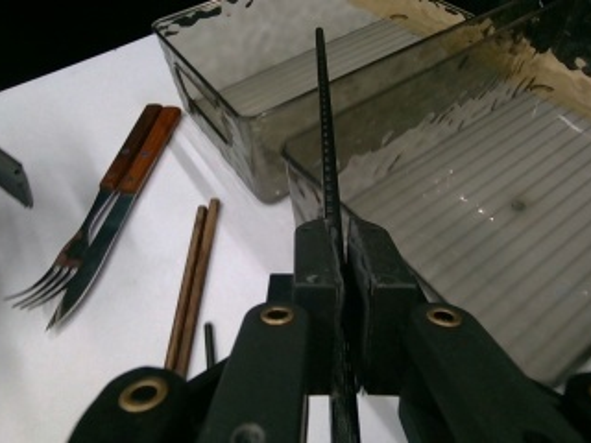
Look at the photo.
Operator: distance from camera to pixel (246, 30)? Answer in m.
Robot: Around 0.349 m.
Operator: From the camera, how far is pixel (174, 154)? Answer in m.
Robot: Around 0.327 m.
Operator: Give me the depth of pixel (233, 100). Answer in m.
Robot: Around 0.361 m.
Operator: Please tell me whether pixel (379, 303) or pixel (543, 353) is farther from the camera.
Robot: Pixel (543, 353).
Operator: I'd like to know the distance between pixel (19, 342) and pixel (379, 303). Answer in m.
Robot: Around 0.253 m.
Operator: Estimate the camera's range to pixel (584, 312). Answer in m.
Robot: Around 0.215 m.
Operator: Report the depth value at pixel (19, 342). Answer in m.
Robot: Around 0.238 m.
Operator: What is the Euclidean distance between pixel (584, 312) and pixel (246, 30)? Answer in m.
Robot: Around 0.323 m.
